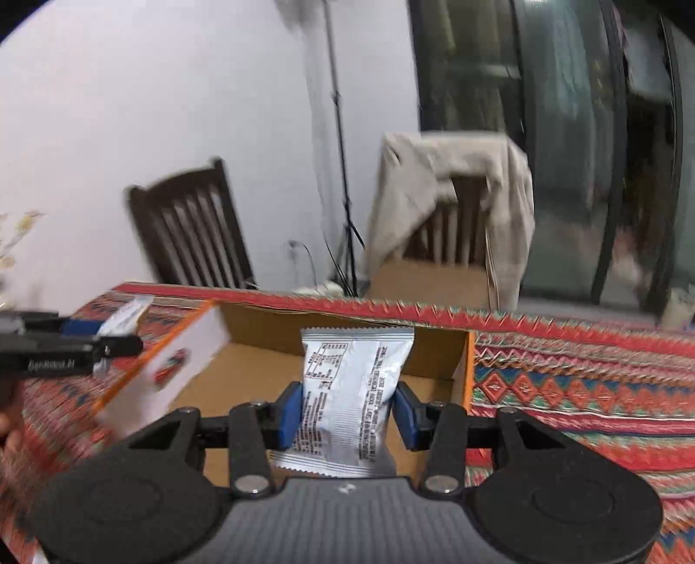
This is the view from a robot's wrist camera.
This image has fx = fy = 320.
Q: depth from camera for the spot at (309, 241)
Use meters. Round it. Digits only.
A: 1.60
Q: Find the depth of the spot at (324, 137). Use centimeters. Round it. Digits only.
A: 140
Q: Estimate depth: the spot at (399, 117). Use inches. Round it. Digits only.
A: 54
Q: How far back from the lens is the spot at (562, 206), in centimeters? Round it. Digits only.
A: 166
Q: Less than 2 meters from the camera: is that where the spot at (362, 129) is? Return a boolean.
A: true
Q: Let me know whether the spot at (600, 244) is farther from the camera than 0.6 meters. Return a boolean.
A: true
